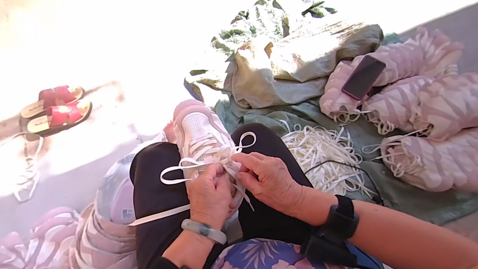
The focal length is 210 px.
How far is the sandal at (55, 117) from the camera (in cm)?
78.9
